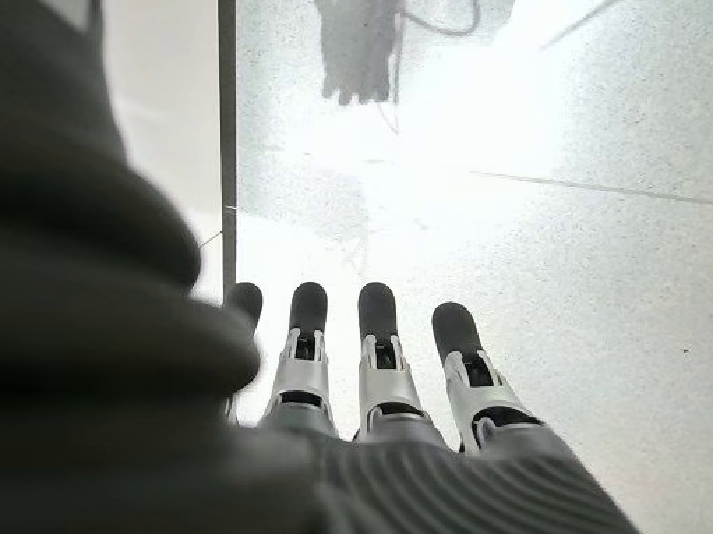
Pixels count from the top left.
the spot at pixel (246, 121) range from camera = 51.3 cm
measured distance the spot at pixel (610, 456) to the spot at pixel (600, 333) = 21.4 cm
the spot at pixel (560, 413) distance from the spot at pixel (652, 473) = 17.5 cm
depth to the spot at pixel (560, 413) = 64.1 cm
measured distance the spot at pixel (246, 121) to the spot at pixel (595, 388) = 59.6 cm
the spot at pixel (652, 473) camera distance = 66.5 cm
